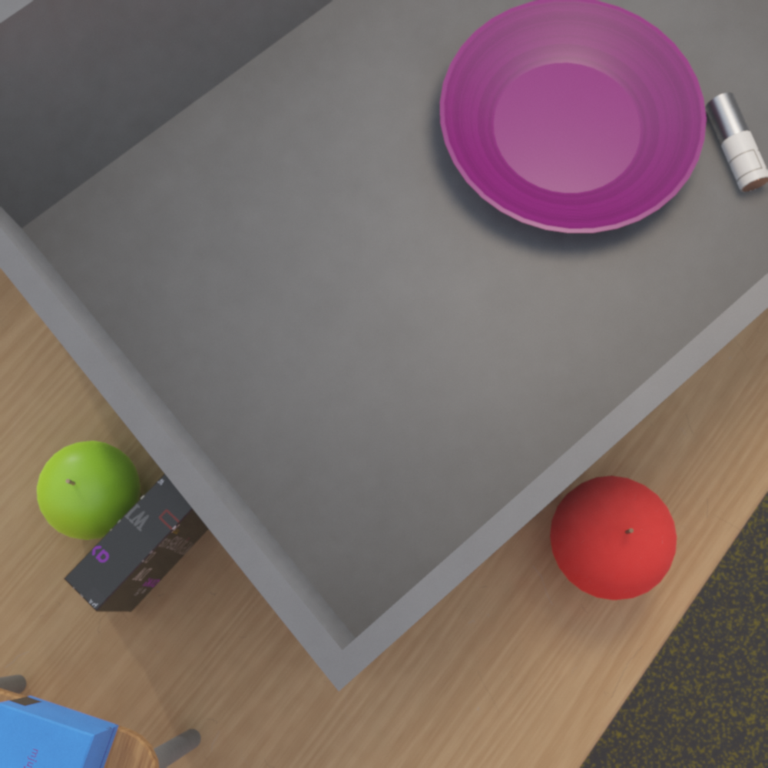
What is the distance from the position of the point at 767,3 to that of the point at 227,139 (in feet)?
1.397

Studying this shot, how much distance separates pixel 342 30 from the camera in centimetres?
67.1

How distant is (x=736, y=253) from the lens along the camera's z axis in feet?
2.038

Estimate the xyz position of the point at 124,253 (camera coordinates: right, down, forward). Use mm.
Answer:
(-185, -93, 626)

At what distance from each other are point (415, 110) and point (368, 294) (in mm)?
149

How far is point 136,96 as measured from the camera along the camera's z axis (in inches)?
23.87

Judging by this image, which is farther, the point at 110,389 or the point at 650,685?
the point at 650,685

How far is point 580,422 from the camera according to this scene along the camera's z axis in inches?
23.27

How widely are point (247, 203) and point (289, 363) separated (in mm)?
125

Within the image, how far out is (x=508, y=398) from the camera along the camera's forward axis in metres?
0.596

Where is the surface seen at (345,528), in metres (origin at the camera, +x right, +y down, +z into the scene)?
(-0.025, 0.095, 0.575)

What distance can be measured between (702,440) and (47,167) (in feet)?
1.582

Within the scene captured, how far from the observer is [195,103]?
656mm

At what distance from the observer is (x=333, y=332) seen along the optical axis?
1.998 ft

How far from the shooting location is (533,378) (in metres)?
0.599

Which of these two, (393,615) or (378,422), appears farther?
(378,422)

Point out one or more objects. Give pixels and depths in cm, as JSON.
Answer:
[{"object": "battery", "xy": [737, 142], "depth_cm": 62.1}]

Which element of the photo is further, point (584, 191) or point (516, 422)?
point (584, 191)
